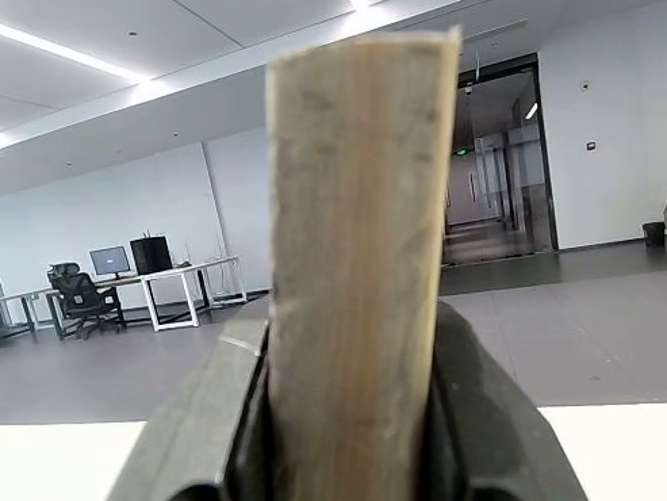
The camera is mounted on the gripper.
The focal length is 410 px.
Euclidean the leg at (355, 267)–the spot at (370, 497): 3.6 centimetres
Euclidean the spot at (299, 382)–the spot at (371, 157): 3.5 centimetres
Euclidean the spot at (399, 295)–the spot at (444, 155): 2.2 centimetres
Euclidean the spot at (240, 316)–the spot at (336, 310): 2.3 centimetres
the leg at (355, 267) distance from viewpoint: 6.0 centimetres
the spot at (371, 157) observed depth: 5.9 centimetres
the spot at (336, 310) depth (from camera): 6.0 centimetres
